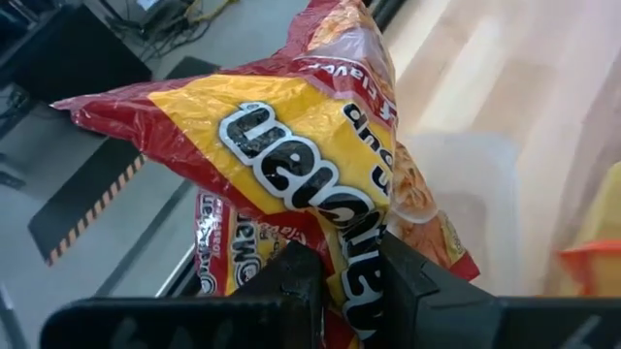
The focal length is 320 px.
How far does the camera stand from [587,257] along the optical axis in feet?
0.648

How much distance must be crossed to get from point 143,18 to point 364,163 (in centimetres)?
308.9

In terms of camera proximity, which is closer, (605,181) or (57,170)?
(605,181)

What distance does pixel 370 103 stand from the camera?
88 millimetres

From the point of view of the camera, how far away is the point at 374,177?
0.078 metres

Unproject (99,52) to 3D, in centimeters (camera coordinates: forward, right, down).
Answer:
(191.2, -131.4, -76.9)

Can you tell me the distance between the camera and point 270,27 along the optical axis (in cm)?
201.9

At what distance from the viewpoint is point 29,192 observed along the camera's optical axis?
208.6 centimetres

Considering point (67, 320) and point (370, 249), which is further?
point (370, 249)

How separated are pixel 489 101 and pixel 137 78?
7.826 ft

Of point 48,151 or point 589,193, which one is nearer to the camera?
point 589,193

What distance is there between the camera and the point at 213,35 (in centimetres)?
222.9

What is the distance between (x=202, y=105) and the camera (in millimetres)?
82

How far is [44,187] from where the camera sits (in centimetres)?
205.4

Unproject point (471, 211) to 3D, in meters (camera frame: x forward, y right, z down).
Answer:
(0.236, 0.119, 0.026)

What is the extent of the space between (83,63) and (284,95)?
2340mm

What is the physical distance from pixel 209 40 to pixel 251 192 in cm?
245.7

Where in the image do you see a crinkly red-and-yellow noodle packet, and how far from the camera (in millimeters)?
[290, 154], 77 millimeters
